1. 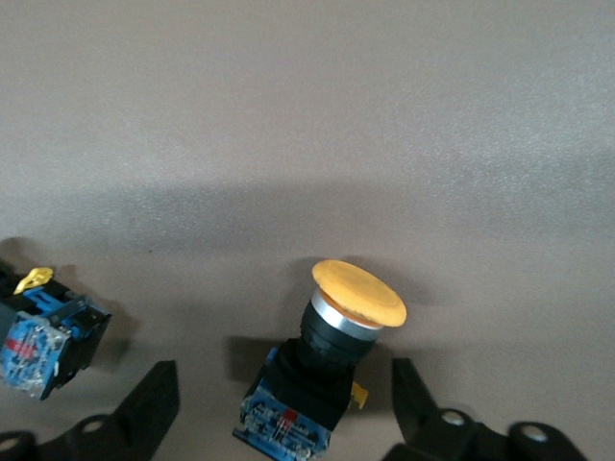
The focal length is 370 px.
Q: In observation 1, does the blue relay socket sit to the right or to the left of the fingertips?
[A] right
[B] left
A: [B]
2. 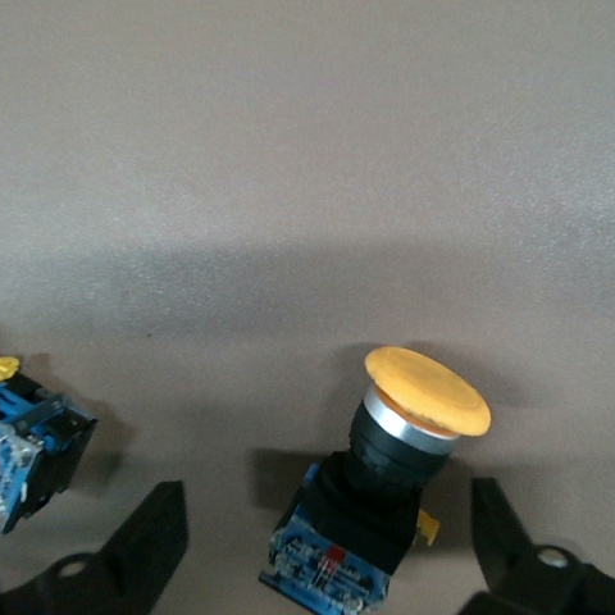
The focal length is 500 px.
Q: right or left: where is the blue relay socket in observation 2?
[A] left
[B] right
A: [A]
